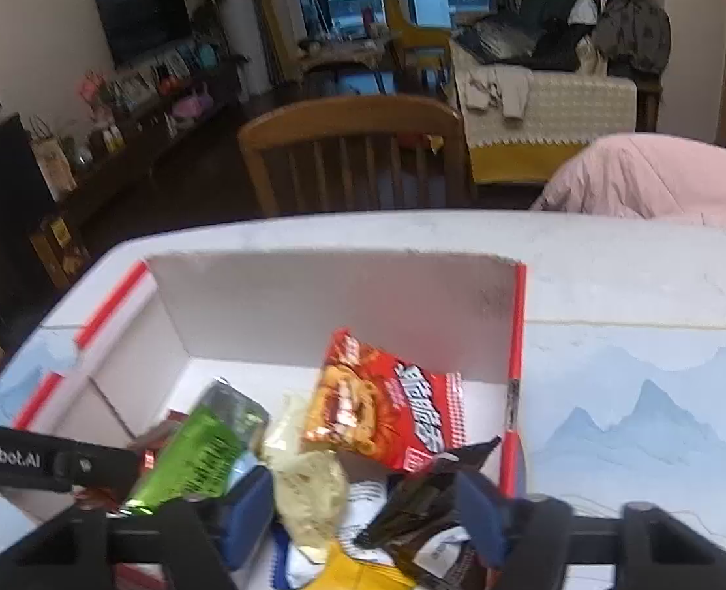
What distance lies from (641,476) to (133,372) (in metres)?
0.369

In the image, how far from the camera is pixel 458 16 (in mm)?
4044

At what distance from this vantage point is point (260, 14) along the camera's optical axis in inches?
161.21

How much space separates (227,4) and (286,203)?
155.00 inches

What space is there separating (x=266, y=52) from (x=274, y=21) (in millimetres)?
335

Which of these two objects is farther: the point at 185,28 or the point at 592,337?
the point at 185,28

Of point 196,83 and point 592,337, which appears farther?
point 196,83

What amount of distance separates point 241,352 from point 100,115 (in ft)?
10.490

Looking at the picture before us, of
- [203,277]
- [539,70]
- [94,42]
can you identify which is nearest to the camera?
[203,277]

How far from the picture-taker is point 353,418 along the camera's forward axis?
0.260 metres

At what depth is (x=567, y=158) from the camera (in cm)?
176.4

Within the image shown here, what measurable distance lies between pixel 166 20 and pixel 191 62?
0.495 metres

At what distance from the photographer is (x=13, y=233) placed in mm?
1870

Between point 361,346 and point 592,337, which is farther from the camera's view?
point 592,337

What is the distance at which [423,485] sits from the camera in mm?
224

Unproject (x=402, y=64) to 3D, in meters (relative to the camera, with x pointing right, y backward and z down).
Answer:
(0.346, -4.097, -2.129)

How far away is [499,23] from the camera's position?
2.223 meters

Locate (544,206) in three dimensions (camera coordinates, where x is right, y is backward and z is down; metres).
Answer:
(0.292, -0.743, -0.150)

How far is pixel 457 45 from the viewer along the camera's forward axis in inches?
90.97

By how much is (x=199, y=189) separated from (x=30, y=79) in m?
1.345

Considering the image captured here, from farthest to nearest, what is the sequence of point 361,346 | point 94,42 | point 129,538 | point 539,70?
point 94,42, point 539,70, point 361,346, point 129,538

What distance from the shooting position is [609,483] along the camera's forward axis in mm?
262

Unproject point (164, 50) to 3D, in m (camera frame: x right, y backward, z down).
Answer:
(-1.613, -3.411, -2.067)
